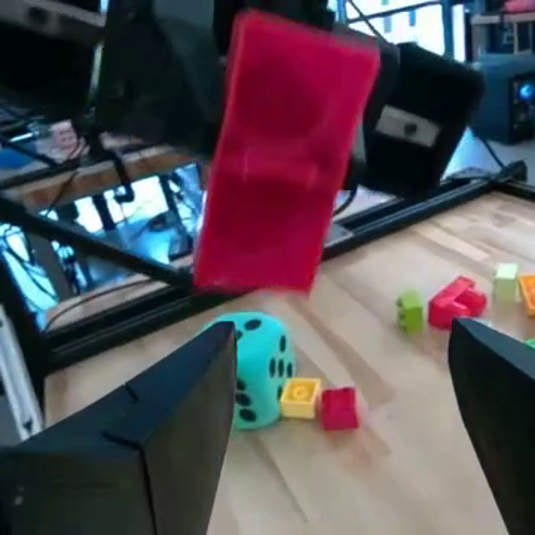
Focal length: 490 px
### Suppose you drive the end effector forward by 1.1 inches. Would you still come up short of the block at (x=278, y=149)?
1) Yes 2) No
2)

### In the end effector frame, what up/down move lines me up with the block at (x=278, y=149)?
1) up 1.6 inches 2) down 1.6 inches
1)

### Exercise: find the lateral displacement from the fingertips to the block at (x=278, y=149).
left 0.7 inches

